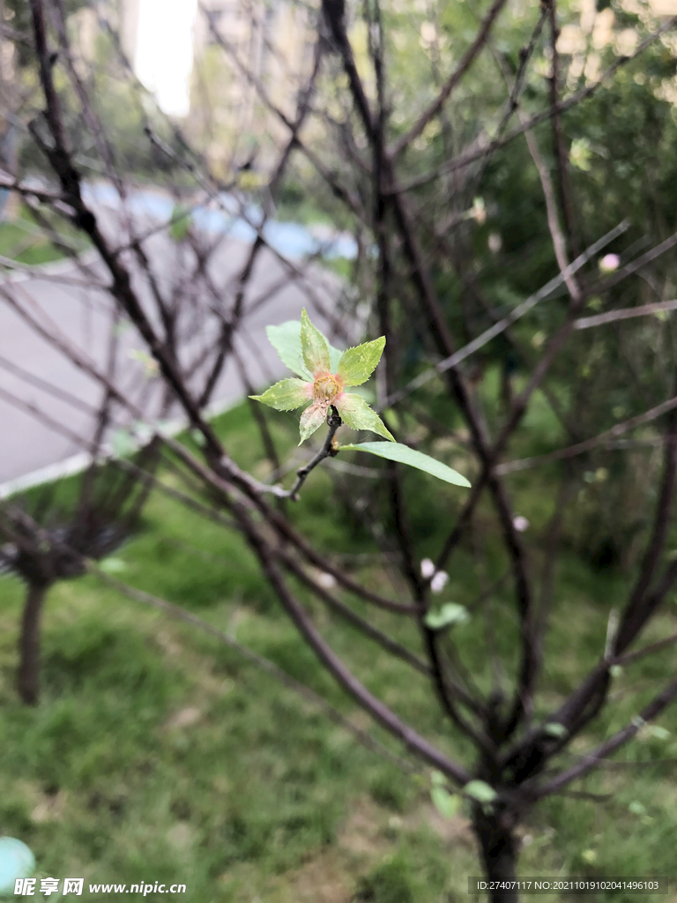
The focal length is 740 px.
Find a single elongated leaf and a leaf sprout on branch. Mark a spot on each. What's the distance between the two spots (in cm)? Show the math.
Single elongated leaf: pixel (410, 459), depth ≈ 17.4 cm
Leaf sprout on branch: pixel (334, 399), depth ≈ 17.8 cm
Gap across the image ≈ 2.3 cm
Depth gap = 17.8 - 17.4 = 0.4 cm
Distance = √(gap across the image² + depth gap²) = √(2.3² + 0.4²) = 2.3 cm
